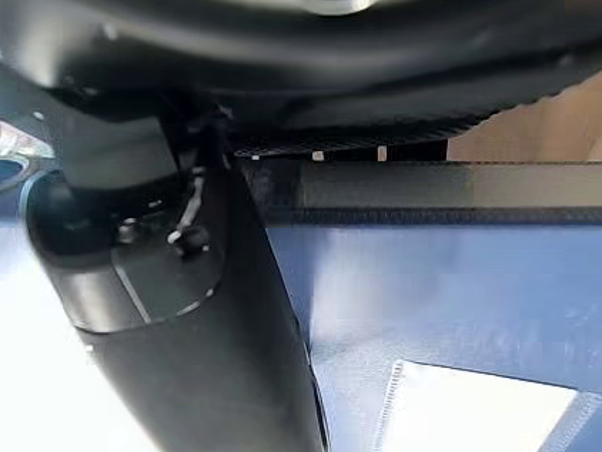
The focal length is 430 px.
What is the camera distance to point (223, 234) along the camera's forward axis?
0.205 feet

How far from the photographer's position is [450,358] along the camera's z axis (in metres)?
0.12

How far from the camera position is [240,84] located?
0.06 meters

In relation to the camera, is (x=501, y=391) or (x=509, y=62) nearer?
(x=509, y=62)

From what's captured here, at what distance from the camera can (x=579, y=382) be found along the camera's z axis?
121 millimetres

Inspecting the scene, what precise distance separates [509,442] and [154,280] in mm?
138

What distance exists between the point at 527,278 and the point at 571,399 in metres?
0.05

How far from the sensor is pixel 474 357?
120mm

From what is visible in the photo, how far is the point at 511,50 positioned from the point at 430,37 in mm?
15

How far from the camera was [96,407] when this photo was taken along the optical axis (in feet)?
0.48

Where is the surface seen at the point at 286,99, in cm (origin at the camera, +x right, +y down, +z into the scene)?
(-0.2, -1.8, 6.3)

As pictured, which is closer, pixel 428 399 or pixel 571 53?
pixel 571 53

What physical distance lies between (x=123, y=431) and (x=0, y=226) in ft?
0.29

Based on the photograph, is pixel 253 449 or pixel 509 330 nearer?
pixel 253 449

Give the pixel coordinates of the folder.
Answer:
[521,321]

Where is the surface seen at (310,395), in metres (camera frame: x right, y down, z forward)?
(0.002, 0.032, 0.079)

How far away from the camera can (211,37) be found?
0.176 feet

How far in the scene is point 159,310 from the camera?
0.194ft
